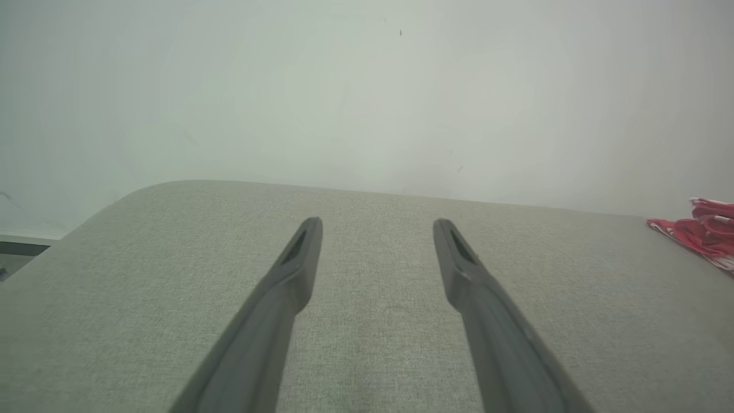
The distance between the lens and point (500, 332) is 6.4 centimetres.
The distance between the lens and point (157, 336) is 20.1 centimetres.
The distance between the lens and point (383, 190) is 65.3 centimetres.
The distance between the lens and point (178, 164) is 59.7 centimetres.
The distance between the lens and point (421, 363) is 20.3 centimetres.
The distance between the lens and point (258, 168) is 61.1 centimetres.
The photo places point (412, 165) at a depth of 62.7 centimetres.
